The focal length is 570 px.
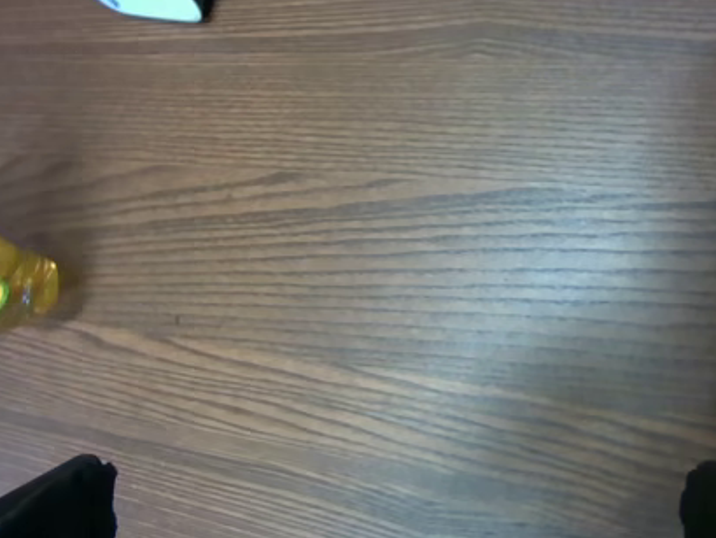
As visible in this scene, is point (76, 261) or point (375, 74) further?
point (76, 261)

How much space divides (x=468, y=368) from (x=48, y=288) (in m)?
0.302

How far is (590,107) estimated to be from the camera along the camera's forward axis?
0.322 m

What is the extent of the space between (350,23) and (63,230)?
26.1 centimetres

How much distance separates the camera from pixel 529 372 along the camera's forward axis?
31.9 centimetres

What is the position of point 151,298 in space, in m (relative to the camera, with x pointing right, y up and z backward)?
(-0.143, -0.021, -0.414)

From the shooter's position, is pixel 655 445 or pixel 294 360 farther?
pixel 294 360

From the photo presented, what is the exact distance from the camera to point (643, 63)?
0.314m

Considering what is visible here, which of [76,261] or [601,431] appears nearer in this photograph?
[601,431]

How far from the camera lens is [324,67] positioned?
384mm

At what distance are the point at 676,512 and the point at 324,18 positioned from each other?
370 mm

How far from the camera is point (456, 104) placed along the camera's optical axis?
351 mm

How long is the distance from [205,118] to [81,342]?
0.186 m

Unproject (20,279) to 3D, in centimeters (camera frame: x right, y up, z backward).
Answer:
(-22.7, -0.7, -40.6)

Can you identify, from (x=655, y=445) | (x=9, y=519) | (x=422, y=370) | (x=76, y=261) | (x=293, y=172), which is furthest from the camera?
(x=76, y=261)

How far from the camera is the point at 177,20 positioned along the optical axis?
0.427m

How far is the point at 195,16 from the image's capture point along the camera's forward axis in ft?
1.343

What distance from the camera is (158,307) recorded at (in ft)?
1.347

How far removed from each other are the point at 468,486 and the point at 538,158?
19.7 centimetres

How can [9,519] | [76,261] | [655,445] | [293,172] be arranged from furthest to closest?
[76,261] → [293,172] → [655,445] → [9,519]

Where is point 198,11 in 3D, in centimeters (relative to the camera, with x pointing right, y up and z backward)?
(-10.8, 17.6, -40.3)

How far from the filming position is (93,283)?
1.418ft

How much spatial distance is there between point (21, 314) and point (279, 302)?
0.186 metres
